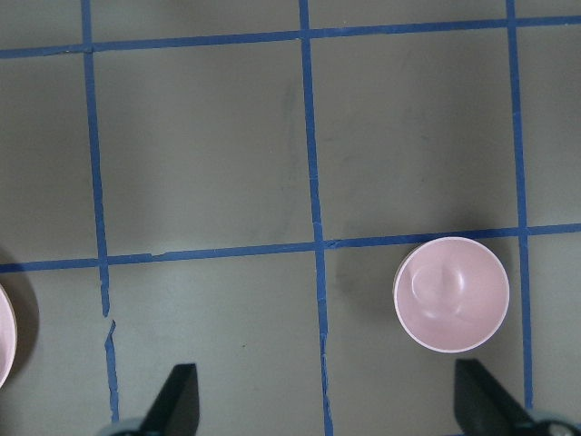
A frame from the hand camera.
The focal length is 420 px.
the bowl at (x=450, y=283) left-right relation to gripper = right
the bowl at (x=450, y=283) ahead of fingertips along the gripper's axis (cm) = 31.4
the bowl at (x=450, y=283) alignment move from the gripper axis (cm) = 16.4 right; 4.8 down
